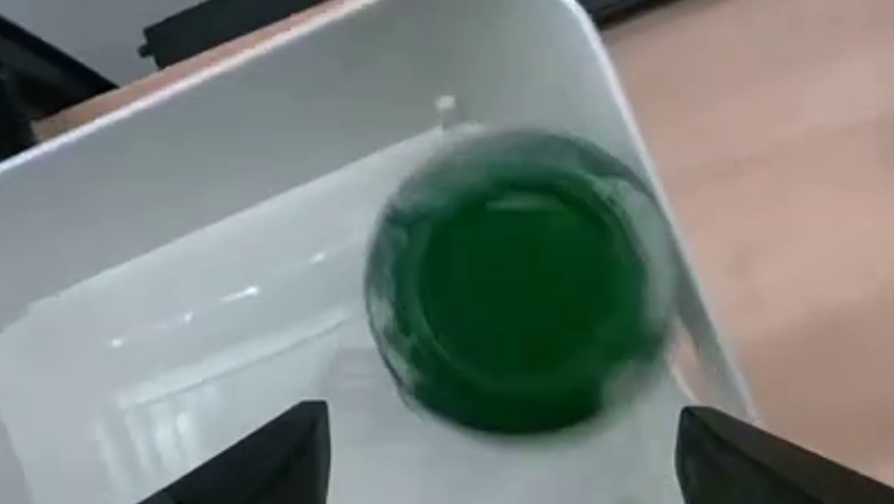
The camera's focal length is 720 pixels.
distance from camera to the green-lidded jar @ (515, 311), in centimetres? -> About 9.9 cm
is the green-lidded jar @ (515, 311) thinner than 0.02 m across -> No
